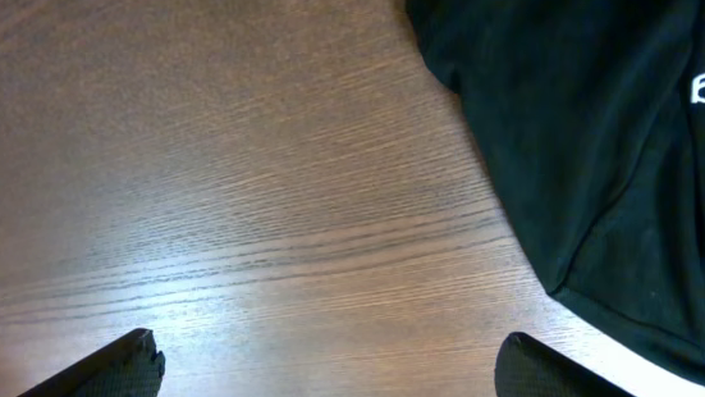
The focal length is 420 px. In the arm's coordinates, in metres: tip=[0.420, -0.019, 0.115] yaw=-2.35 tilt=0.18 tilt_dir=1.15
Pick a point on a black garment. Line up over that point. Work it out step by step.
Black garment: pixel (577, 53)
Spot straight below the gripper: (370, 155)
Gap right in the image ≈ 0.077 m
Gap up in the image ≈ 0.052 m
Image right, in the arm's axes = (cos(yaw), sin(yaw)) = (cos(-2.35), sin(-2.35)) = (-0.703, -0.711)
Image up, in the arm's axes = (-sin(yaw), cos(yaw)) = (0.711, -0.703)
Move = gap right · image right + gap up · image up = 0.077 · (-0.703, -0.711) + 0.052 · (0.711, -0.703) = (-0.017, -0.091) m
New position = tip + move = (0.420, -0.019) + (-0.017, -0.091) = (0.403, -0.110) m
Distance to move = √((-0.017)² + (-0.091)²) = 0.093 m
Lined up before moving (within 0.02 m)? 0.093 ≥ 0.02, so no
